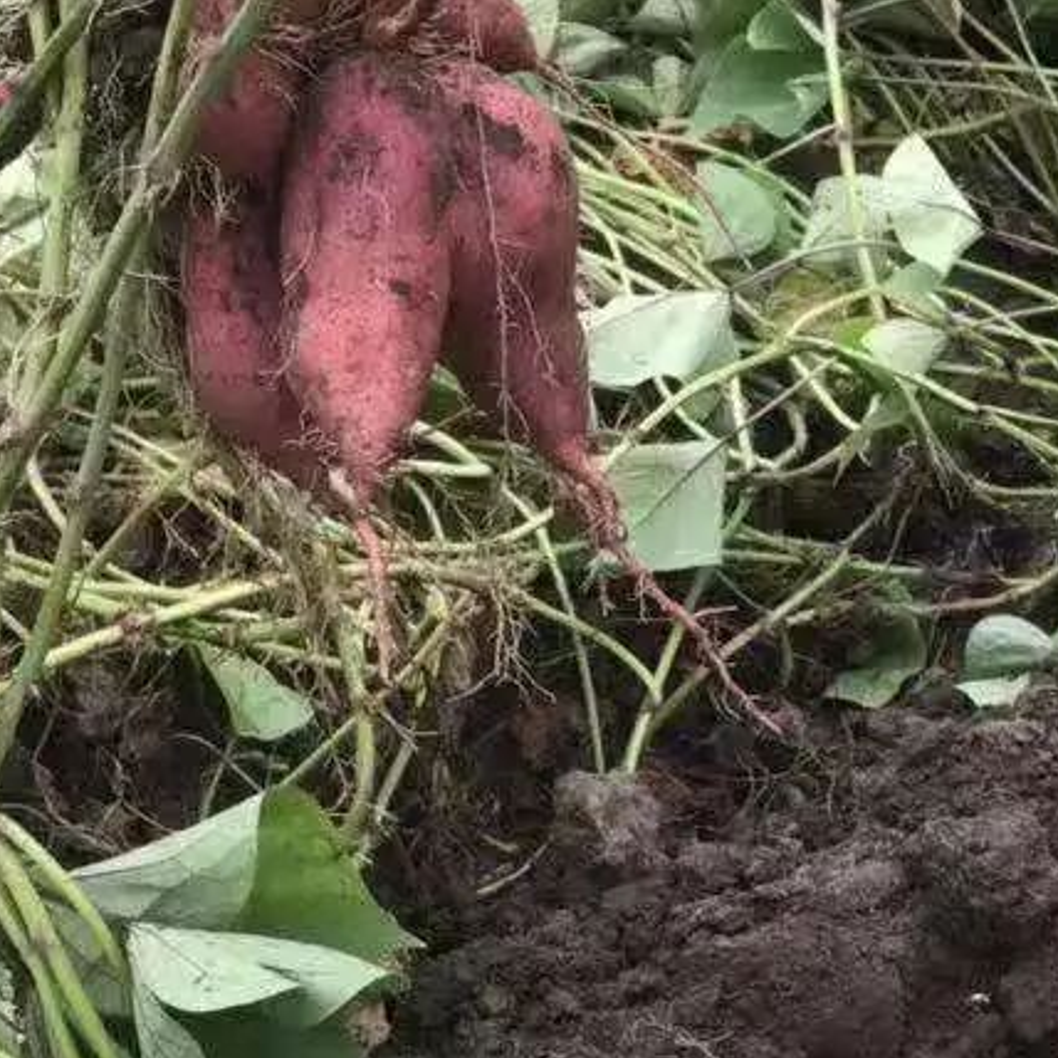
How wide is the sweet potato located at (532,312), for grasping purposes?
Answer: roughly 3.3 centimeters
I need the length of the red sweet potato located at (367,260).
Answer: roughly 10.6 centimeters
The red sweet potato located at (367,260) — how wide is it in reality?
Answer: roughly 3.9 centimeters
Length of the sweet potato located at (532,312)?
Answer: roughly 17.5 centimeters
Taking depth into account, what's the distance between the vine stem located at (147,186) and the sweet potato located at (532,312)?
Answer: roughly 15.3 centimeters
